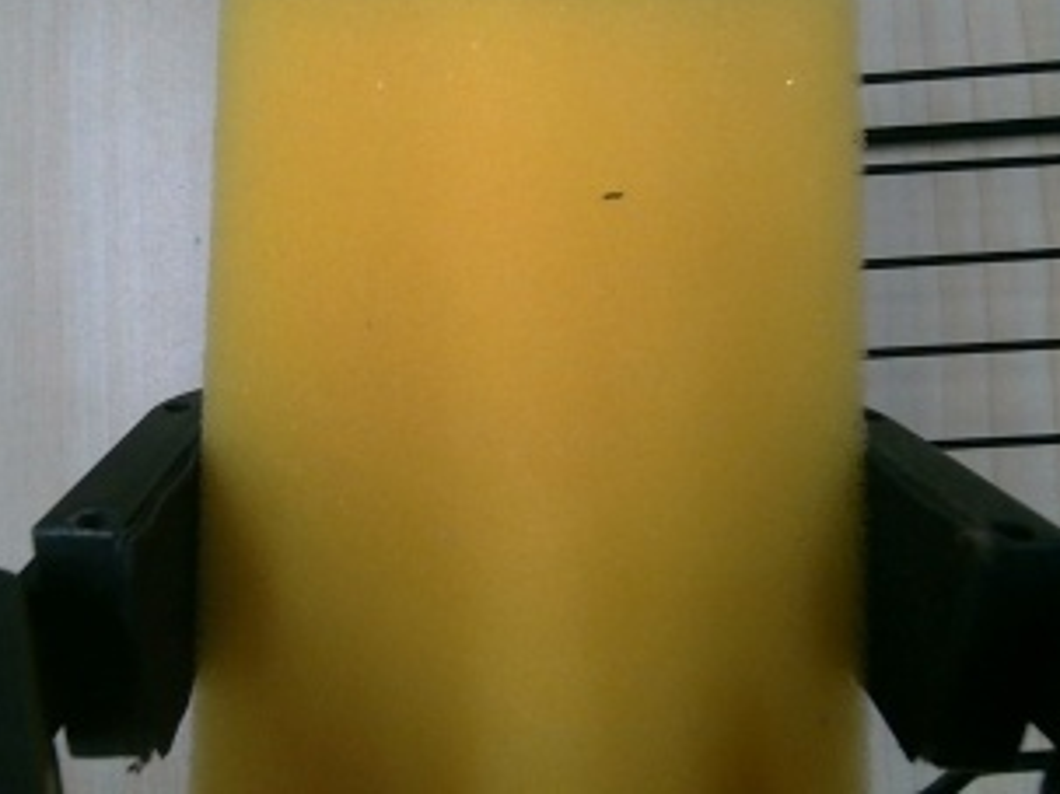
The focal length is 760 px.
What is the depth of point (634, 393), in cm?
7.5
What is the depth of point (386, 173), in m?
0.076
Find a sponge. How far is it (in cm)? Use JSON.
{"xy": [533, 390], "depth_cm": 7.5}
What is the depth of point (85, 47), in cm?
18.5
